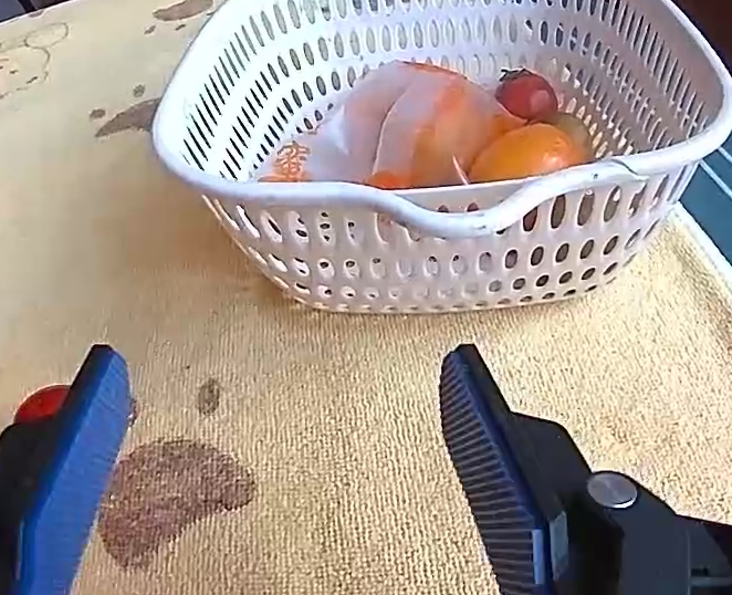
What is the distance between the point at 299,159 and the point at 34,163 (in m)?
0.168

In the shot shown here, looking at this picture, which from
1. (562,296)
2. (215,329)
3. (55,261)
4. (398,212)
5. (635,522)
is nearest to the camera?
(635,522)

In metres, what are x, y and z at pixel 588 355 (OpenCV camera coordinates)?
(0.066, 0.018, 0.194)

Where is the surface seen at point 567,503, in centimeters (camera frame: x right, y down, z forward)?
(2.6, 2.7, 8.3)

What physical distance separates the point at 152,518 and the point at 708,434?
0.151 m

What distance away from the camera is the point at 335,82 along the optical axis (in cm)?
28.3

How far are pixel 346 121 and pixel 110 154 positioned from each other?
0.142m

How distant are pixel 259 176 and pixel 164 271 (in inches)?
2.02

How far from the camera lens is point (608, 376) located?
0.187 metres

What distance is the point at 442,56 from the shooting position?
0.275m

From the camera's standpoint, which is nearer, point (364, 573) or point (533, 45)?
point (364, 573)

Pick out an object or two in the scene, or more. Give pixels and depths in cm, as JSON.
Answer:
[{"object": "plastic bag", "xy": [397, 118], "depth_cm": 21.5}, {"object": "small tomato", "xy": [526, 96], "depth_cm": 25.2}, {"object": "white basket", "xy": [441, 229], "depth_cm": 13.4}]

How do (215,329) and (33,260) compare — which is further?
(33,260)

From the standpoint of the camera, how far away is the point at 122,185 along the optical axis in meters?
0.285

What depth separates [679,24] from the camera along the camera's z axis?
0.188 metres

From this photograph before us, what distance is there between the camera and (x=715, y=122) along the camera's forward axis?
0.148 m

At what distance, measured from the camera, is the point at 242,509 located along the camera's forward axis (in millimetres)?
173

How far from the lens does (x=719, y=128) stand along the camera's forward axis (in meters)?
0.145
